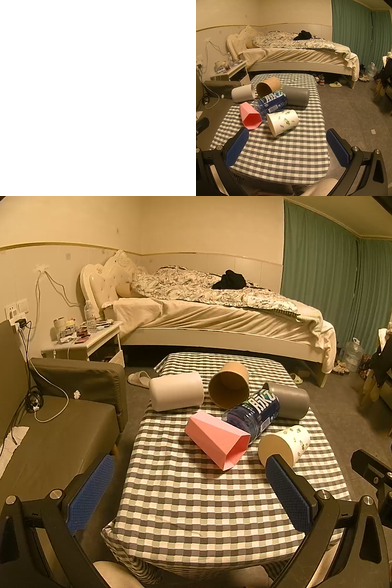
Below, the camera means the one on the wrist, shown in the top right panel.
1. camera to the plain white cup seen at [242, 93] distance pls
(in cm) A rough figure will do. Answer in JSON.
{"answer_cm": 35}
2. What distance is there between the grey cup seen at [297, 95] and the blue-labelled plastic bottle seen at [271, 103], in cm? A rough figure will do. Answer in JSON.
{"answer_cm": 10}
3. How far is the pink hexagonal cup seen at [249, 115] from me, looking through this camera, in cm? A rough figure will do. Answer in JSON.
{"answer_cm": 25}
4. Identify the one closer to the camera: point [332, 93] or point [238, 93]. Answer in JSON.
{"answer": "point [238, 93]"}
